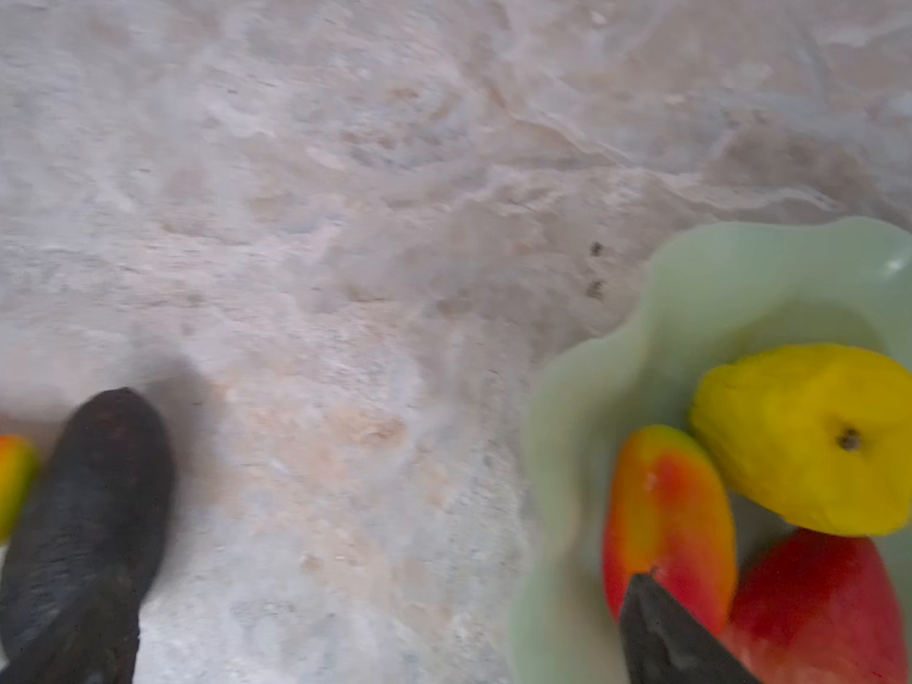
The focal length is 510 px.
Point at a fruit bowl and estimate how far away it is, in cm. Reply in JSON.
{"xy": [825, 287], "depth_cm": 20.2}
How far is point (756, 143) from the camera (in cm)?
25.5
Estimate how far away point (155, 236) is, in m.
0.234
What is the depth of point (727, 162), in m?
0.253
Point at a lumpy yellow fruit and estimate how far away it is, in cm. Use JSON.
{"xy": [814, 421], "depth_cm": 17.5}
